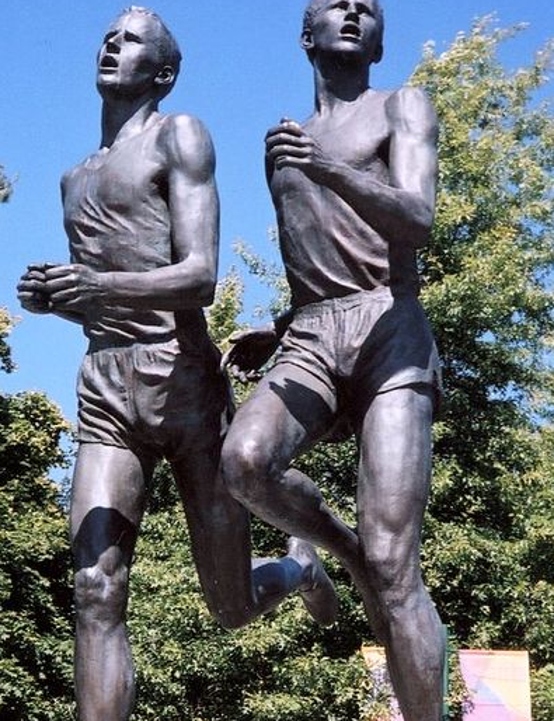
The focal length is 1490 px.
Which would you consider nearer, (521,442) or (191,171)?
(191,171)

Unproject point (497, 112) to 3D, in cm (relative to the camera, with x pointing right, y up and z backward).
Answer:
(394, 443, -2693)

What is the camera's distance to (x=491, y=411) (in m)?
24.5

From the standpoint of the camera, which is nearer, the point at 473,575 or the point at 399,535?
the point at 399,535

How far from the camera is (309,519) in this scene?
17.4ft

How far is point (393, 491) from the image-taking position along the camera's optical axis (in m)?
4.99

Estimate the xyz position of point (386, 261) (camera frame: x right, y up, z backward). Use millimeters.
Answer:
(392, 354, -5375)

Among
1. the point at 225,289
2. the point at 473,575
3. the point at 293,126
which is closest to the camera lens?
the point at 293,126

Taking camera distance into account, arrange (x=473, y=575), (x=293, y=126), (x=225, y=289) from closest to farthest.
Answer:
(x=293, y=126) < (x=473, y=575) < (x=225, y=289)

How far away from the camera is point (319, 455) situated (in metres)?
23.6

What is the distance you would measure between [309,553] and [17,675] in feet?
60.2

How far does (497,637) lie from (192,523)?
18.2 metres

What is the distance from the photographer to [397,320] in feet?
17.3

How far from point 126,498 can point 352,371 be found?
0.92 meters

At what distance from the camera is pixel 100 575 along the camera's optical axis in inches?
202

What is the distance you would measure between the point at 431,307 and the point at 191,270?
18632mm

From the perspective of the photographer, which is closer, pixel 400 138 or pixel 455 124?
pixel 400 138

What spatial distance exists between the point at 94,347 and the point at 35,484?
72.5ft

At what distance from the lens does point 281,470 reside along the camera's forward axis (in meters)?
5.02

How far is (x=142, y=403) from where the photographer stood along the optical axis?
17.7 ft

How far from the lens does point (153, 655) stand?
2291 cm

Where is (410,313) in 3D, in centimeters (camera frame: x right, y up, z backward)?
(47, 17, -534)

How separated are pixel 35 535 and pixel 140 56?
67.1 feet
